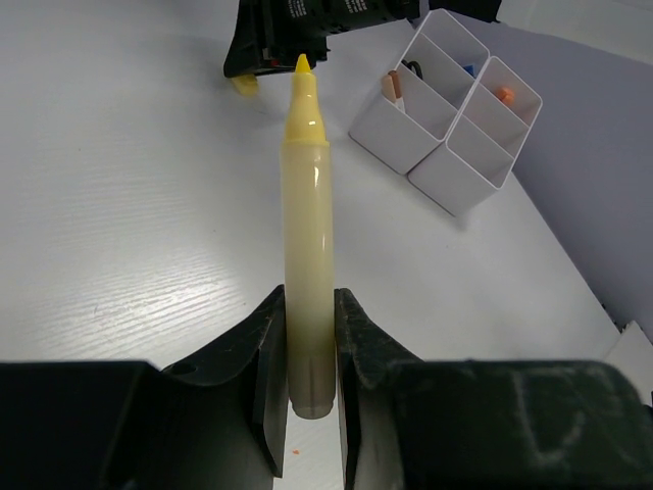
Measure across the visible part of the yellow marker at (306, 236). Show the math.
Physical size: about 1.4 cm
Opposite edges: (284, 237), (332, 235)
Size in the image = sqrt((332 - 284)^2 + (237 - 235)^2) = 48 px
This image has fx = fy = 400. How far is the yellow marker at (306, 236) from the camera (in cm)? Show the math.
Depth = focal length * physical size / size in the image = 400 * 1.4 / 48 = 11.7 cm
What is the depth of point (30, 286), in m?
0.244
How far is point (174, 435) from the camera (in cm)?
3.5
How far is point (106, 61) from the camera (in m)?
0.354
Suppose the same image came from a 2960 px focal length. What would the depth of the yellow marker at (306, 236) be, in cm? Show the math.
Depth = focal length * physical size / size in the image = 2960 * 1.4 / 48 = 86.3 cm
